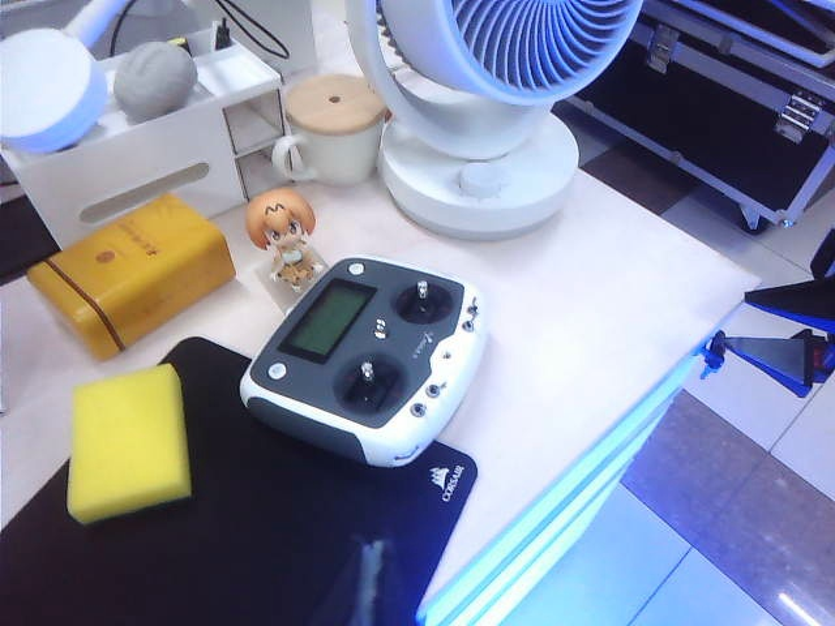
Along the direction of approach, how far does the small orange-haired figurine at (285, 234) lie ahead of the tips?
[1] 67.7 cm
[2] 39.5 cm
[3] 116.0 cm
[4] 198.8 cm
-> [2] 39.5 cm
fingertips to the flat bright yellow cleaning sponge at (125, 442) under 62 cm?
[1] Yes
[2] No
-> [1] Yes
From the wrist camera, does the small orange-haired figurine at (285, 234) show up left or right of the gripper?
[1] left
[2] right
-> [1] left
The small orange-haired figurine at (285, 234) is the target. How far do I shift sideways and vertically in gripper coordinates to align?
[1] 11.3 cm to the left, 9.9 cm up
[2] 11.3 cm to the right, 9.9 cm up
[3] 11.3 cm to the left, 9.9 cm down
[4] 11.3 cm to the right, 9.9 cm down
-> [3] 11.3 cm to the left, 9.9 cm down
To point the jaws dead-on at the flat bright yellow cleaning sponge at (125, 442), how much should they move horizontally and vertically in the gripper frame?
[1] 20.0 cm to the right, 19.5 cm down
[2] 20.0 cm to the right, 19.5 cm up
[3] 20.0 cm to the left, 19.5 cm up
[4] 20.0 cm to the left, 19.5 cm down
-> [4] 20.0 cm to the left, 19.5 cm down
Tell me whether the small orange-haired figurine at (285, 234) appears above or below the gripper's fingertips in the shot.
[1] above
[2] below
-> [1] above
